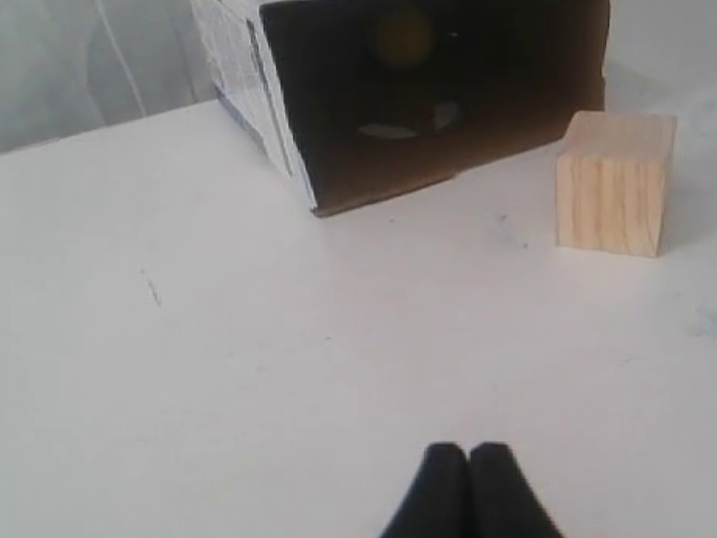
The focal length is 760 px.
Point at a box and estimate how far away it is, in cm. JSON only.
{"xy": [498, 36], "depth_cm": 50.2}
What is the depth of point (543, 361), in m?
0.376
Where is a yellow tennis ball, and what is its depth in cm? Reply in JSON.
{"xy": [404, 31], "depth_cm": 46.5}
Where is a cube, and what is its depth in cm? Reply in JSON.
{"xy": [616, 161], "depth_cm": 41.4}
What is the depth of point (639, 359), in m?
0.374
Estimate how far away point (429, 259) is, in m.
0.452
